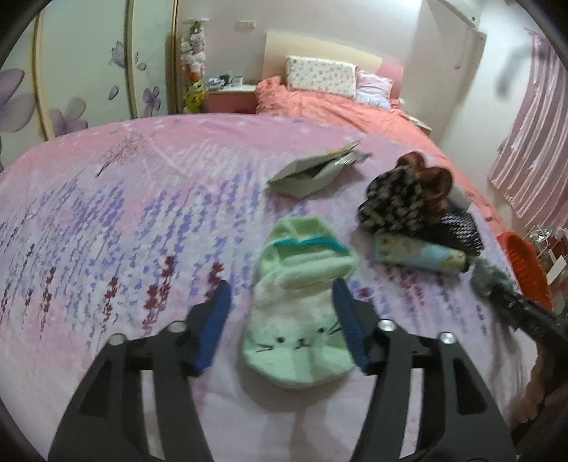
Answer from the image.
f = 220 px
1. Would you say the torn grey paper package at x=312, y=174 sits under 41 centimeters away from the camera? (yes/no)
yes
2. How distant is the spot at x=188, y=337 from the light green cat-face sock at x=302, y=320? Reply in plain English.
The direct distance between the light green cat-face sock at x=302, y=320 and the spot at x=188, y=337 works out to 7.9 centimeters.
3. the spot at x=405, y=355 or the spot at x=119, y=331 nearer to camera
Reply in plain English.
In the comparison between the spot at x=405, y=355 and the spot at x=119, y=331, the closer to the camera is the spot at x=405, y=355.
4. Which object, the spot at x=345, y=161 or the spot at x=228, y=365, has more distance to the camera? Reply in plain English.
Of the pair the spot at x=345, y=161 and the spot at x=228, y=365, the one farther out is the spot at x=345, y=161.
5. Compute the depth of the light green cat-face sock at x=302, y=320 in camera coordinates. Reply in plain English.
The z-distance from the camera to the light green cat-face sock at x=302, y=320 is 12.8 centimeters.
